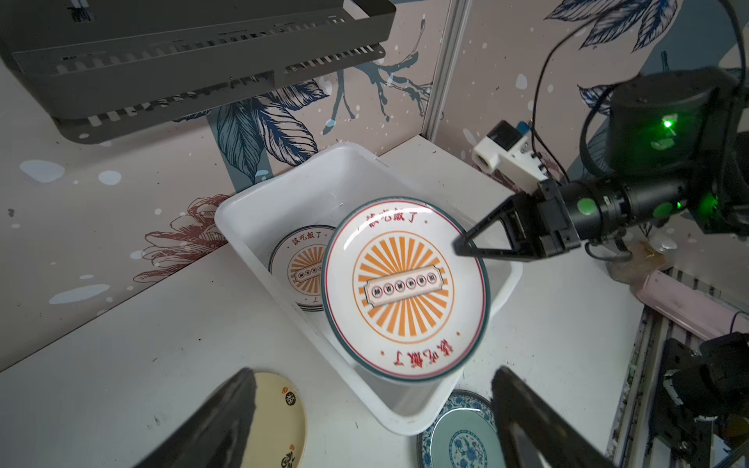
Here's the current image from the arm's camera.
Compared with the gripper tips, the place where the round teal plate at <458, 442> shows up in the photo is lower.
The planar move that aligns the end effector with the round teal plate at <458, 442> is 13 cm to the right and 35 cm down.
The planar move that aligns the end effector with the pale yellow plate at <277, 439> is 13 cm to the left and 33 cm down.
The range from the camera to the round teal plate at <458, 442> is 38 cm.
